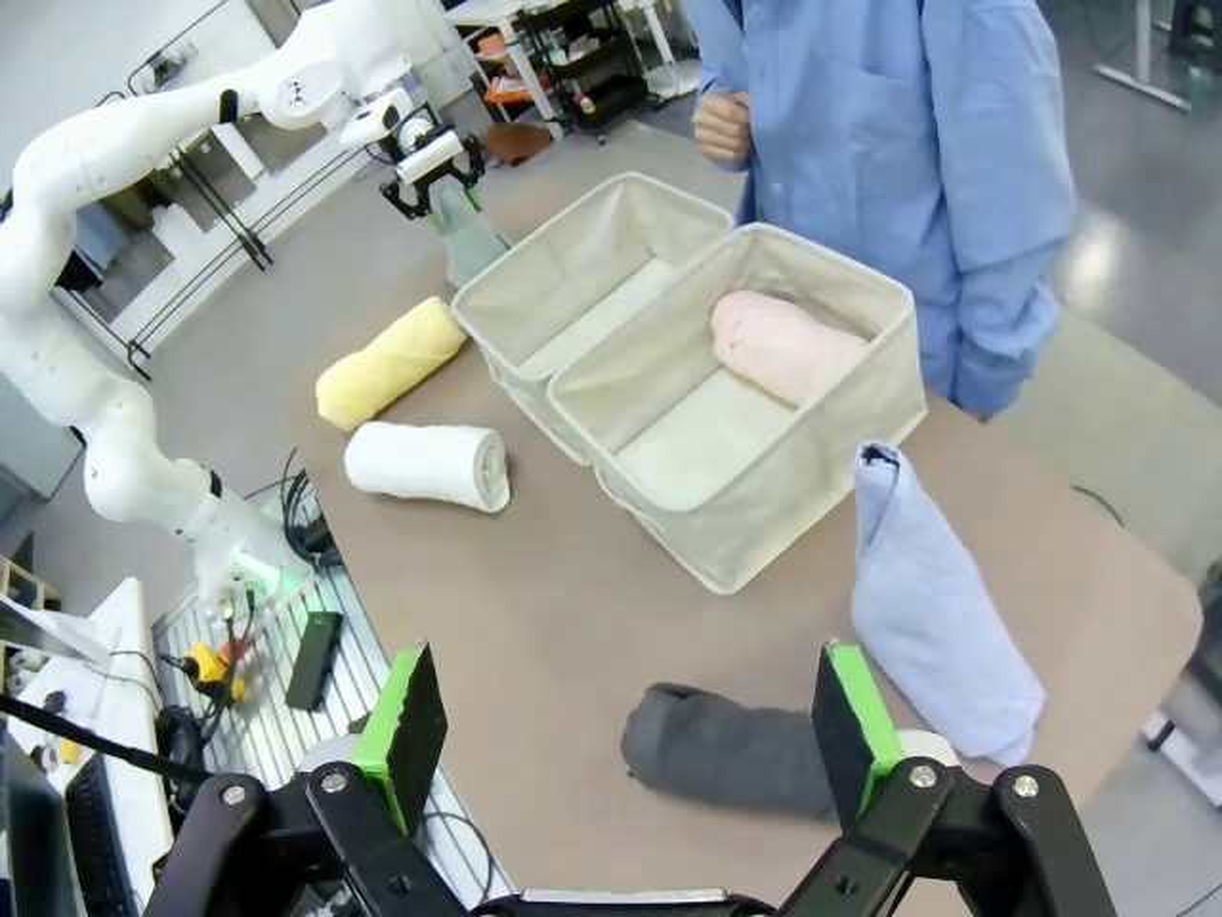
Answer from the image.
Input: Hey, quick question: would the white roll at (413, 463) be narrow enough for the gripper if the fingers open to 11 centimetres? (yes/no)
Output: Yes
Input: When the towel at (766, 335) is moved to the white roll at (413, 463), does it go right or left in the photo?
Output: Left
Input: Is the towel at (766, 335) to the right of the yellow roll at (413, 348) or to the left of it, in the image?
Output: Right
